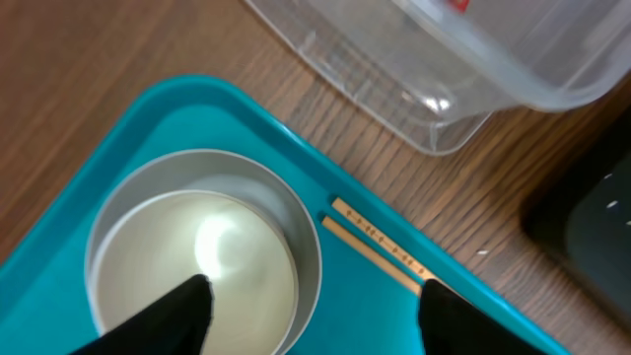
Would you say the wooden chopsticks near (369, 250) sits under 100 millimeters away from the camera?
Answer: no
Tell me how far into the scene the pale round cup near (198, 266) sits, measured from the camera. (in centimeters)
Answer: about 20.6 centimeters
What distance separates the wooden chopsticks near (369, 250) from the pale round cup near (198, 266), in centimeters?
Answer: about 11.1 centimeters
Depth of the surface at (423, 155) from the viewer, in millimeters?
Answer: about 212 millimeters
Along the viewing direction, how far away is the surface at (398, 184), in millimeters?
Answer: about 213 millimeters
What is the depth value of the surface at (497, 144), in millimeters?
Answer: about 212 millimeters
